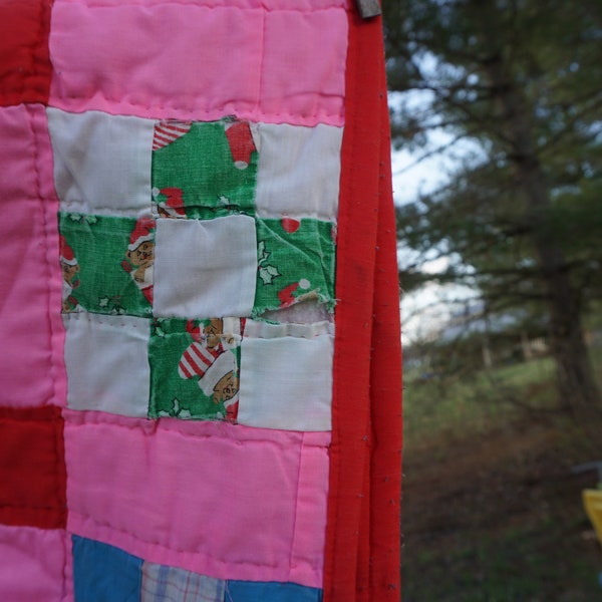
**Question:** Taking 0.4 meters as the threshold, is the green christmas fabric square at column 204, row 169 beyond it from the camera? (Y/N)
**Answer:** Y

